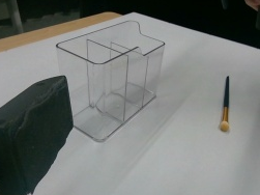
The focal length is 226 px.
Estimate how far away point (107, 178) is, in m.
0.223
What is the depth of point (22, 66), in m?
0.369
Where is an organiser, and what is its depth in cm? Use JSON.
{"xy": [109, 76], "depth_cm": 21.8}
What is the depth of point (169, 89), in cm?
37.1
